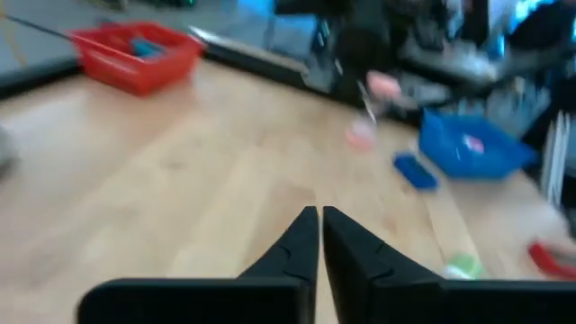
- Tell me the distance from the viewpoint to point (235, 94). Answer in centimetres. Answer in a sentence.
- It's 46.7 centimeters away.
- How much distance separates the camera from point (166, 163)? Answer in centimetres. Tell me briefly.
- 29.6 centimeters.
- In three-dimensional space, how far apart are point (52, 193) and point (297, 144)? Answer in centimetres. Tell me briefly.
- Best guess: 26.3 centimeters.
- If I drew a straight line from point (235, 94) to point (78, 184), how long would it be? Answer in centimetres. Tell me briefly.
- ~27.2 centimeters
